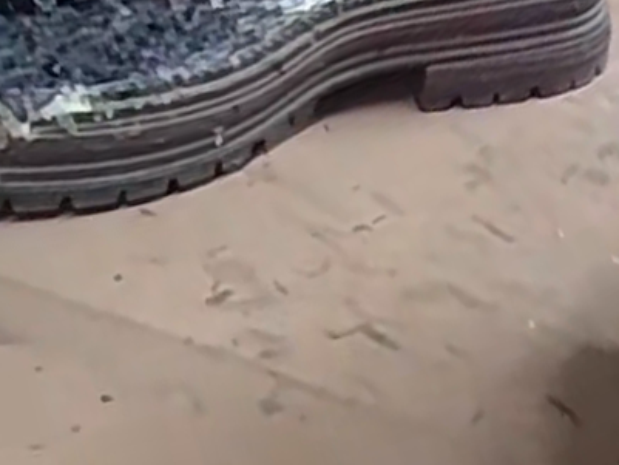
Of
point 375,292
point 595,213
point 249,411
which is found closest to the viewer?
point 249,411

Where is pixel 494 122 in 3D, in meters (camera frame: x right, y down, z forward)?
(0.057, -0.034, 0.338)

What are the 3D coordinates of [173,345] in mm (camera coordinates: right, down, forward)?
(-29, 24, 239)

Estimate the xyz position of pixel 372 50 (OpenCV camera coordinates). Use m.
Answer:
(0.018, -0.053, 0.320)

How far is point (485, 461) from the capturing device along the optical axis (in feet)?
0.730

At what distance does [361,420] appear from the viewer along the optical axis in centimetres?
22.7

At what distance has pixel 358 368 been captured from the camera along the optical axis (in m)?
0.242

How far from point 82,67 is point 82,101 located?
3.9 cm

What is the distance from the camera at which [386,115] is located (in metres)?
0.336

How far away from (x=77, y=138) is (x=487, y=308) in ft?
0.348

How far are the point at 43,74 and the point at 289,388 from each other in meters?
0.119

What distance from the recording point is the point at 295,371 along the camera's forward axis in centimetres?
23.7

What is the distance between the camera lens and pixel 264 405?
22.8 cm

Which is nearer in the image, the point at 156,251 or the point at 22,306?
the point at 22,306

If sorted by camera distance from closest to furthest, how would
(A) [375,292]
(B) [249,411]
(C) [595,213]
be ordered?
1. (B) [249,411]
2. (A) [375,292]
3. (C) [595,213]

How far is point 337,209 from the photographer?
0.292 metres

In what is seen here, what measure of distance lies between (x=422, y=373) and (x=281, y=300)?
38 mm

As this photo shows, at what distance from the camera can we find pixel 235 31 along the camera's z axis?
0.323m

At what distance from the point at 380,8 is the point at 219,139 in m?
0.066

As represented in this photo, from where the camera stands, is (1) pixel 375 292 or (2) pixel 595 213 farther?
(2) pixel 595 213

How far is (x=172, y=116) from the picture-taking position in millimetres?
275
